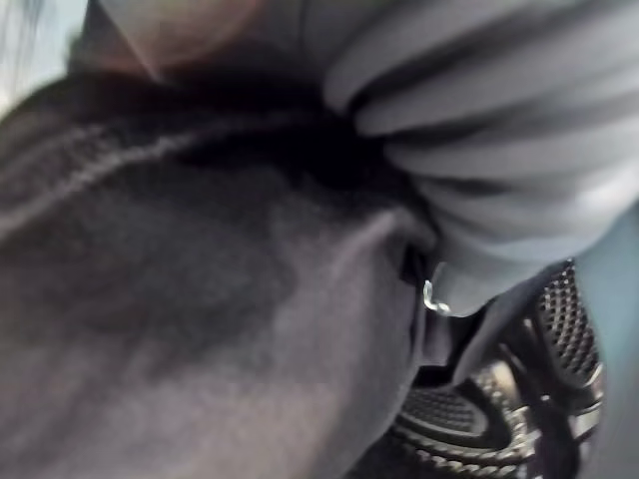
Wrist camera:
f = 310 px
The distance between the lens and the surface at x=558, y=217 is 78mm.
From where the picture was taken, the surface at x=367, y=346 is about 91mm away.
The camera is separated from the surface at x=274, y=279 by 79mm.
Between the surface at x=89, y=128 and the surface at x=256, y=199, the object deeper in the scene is the surface at x=256, y=199.
